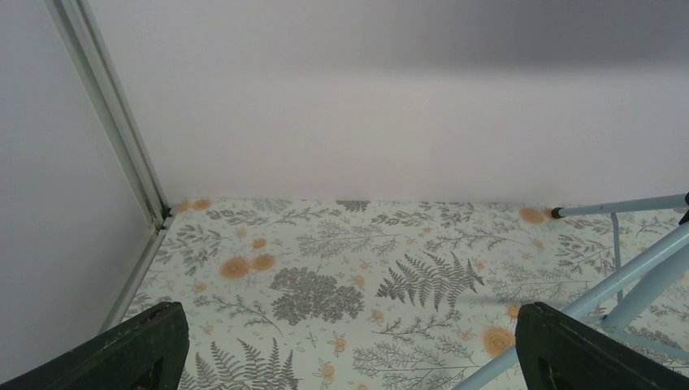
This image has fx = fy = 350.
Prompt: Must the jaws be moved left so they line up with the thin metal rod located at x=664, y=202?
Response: no

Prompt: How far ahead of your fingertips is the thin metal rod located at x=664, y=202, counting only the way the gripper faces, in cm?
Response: 25.4 centimetres

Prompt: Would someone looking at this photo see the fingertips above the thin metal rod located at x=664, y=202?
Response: no

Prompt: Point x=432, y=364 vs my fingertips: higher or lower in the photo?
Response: lower

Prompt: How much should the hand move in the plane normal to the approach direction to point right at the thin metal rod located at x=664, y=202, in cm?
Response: right 32.3 centimetres and down 8.8 centimetres

